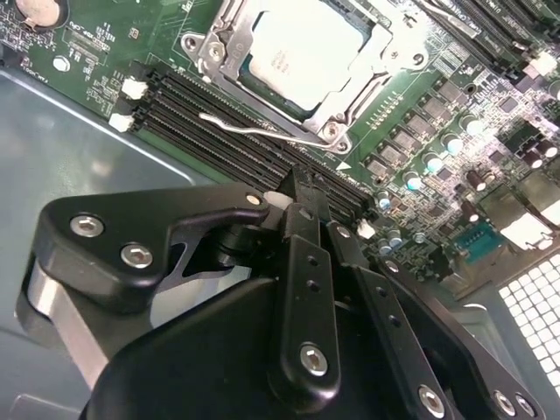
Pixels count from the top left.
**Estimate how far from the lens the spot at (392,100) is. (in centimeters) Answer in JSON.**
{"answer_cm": 17.6}

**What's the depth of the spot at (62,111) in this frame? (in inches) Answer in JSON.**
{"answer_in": 7.2}

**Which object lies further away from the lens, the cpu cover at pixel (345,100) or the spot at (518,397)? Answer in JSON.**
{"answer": "cpu cover at pixel (345,100)"}

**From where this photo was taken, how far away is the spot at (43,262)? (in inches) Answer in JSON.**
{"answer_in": 2.7}

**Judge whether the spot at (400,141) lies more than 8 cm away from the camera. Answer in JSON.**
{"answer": true}

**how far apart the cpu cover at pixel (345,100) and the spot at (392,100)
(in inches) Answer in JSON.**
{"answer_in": 1.0}

